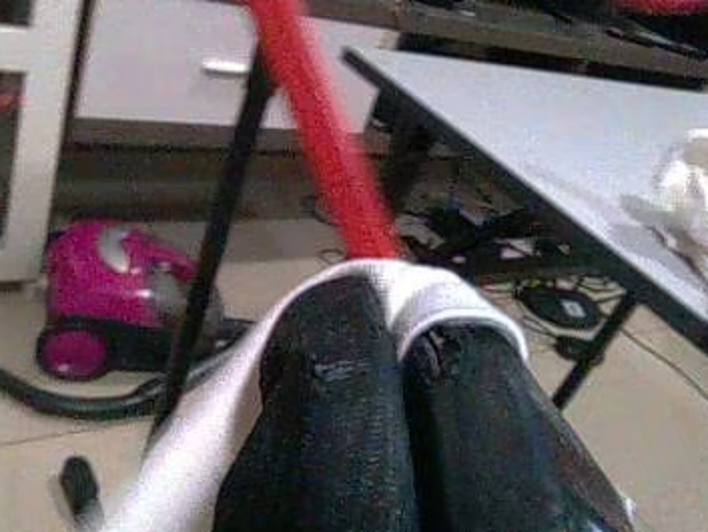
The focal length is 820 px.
Prompt: So how much further back is pixel x=9, y=131 than pixel x=333, y=436, then? Round it. Tell me briefly.
Response: by 42 in

Prompt: Now find how far pixel x=233, y=376 is from pixel x=85, y=412. Round it. Tell me briefly.
Response: roughly 44 in

Prompt: Not the pixel distance, the real one: how far is pixel x=41, y=418 from pixel x=333, y=436? Round it. Tell me briefly.
Response: Approximately 45 in.

Prompt: At what distance from the camera does pixel x=85, y=412 appear? Round it. Answer in a sentence.
Response: It's roughly 44 in from the lens.

Prompt: What distance separates pixel x=41, y=418 from the camera? Round it. Tell me briefly.
Response: 43 in, roughly.

